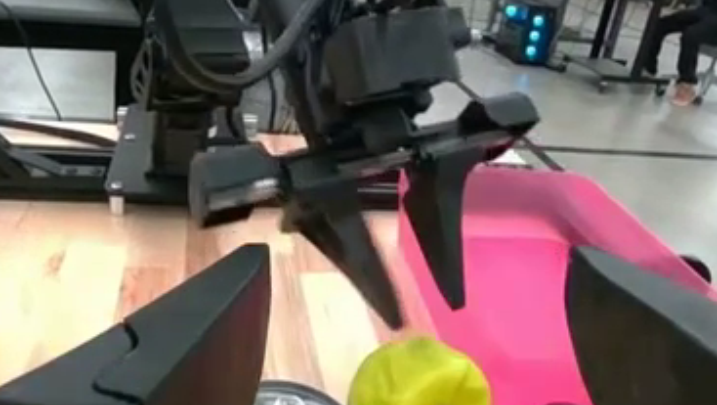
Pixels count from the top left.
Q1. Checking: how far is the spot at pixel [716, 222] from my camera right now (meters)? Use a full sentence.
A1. The spot at pixel [716, 222] has a depth from the camera of 2.800m.

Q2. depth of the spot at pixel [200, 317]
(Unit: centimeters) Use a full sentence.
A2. The distance between the lens and the spot at pixel [200, 317] is 7.7cm.

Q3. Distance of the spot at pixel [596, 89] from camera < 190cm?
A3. no

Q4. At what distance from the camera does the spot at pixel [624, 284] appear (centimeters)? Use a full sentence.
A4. Along the camera's viewing axis, the spot at pixel [624, 284] is 8.8cm out.

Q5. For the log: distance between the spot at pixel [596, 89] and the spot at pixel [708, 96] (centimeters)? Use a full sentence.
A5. The distance from the spot at pixel [596, 89] to the spot at pixel [708, 96] is 93.9cm.

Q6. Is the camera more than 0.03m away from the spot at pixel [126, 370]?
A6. yes

